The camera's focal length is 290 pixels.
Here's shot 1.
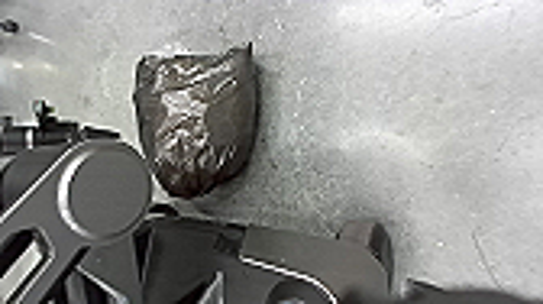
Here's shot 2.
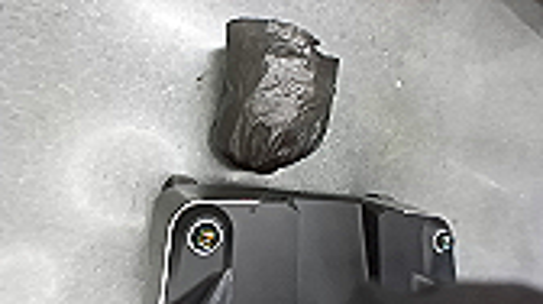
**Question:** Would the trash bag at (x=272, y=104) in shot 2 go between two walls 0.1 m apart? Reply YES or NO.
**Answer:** NO

